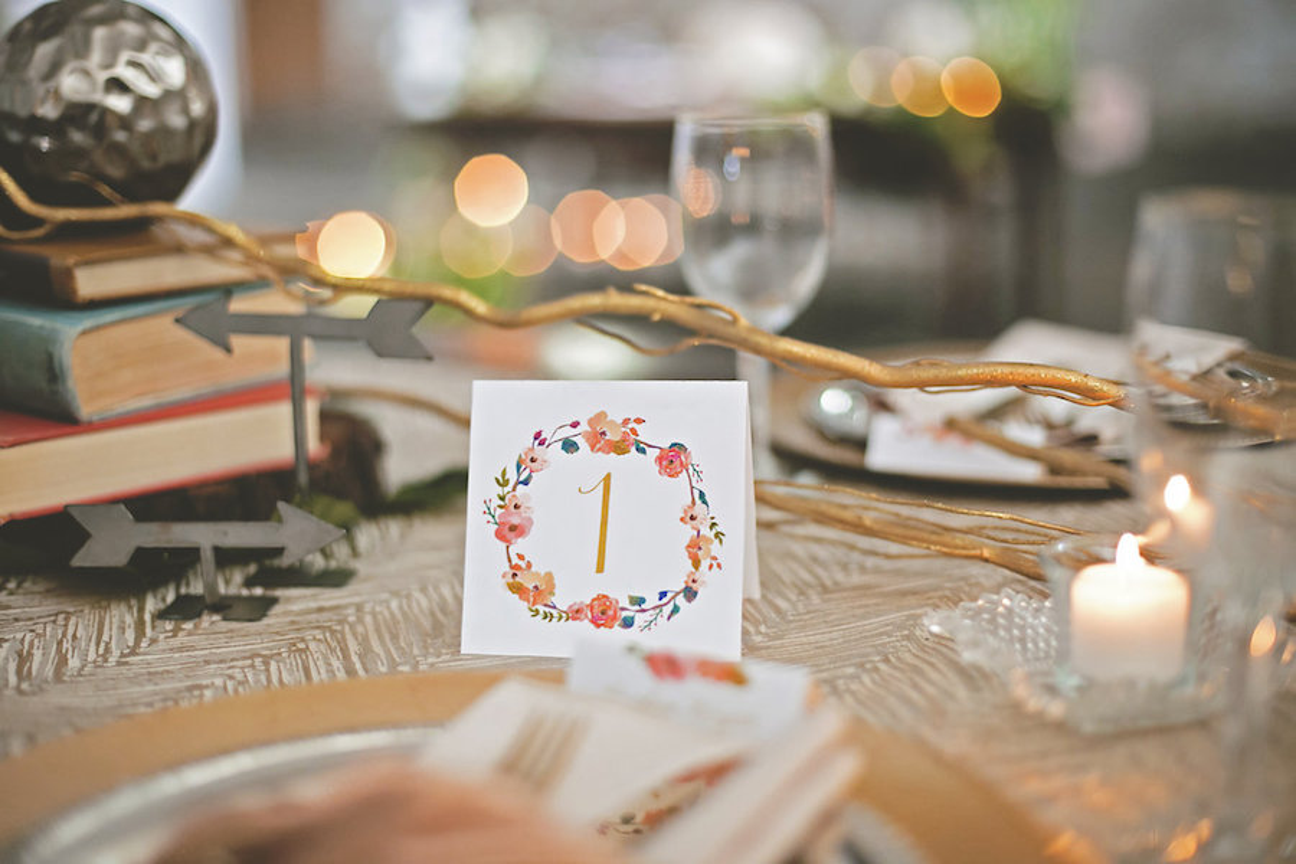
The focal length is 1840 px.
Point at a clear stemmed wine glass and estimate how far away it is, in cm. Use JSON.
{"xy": [755, 226], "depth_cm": 92.3}
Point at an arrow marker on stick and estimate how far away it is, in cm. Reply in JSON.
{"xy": [196, 536], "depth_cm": 76.5}
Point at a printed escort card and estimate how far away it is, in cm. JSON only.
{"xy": [608, 517], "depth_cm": 72.9}
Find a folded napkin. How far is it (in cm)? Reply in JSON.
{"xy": [596, 756], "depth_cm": 55.4}
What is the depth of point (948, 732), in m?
0.647
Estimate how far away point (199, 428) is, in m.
0.849
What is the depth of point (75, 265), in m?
0.805
